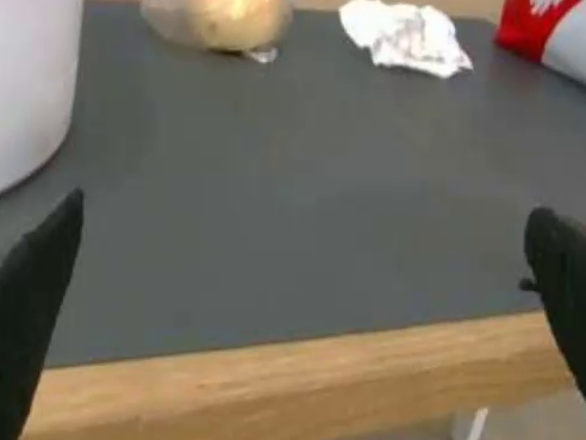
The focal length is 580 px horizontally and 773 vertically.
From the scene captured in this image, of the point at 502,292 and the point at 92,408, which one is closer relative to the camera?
the point at 92,408

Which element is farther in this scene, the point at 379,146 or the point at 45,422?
the point at 379,146

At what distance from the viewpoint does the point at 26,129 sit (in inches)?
9.34

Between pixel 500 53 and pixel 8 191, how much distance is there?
46.5 cm

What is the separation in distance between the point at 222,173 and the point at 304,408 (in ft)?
0.408

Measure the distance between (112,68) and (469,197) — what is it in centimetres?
23.6

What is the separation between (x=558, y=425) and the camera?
145.7cm

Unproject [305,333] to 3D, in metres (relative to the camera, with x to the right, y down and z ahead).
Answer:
(0.004, 0.032, 0.216)

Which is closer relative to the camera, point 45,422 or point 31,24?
point 45,422

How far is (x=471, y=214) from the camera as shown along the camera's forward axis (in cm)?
30.8

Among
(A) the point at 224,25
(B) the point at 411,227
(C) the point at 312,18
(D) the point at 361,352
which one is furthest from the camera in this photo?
(C) the point at 312,18

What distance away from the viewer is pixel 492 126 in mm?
413

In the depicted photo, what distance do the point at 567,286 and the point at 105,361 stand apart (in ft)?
0.455

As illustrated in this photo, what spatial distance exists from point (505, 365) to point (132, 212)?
6.40 inches

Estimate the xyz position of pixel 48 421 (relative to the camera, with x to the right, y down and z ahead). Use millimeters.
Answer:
(-72, 44, 165)

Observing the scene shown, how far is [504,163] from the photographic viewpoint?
1.196ft

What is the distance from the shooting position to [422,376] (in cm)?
21.6

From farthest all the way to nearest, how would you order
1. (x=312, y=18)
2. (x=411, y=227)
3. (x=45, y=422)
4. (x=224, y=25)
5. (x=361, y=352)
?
(x=312, y=18) > (x=224, y=25) > (x=411, y=227) > (x=361, y=352) > (x=45, y=422)

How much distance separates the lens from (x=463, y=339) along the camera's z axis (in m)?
0.230

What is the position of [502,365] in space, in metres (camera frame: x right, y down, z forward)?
(0.081, 0.042, 0.229)

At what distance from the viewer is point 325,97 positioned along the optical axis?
40.4 centimetres

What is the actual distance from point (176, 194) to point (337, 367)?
0.361ft

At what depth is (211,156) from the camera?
310 mm
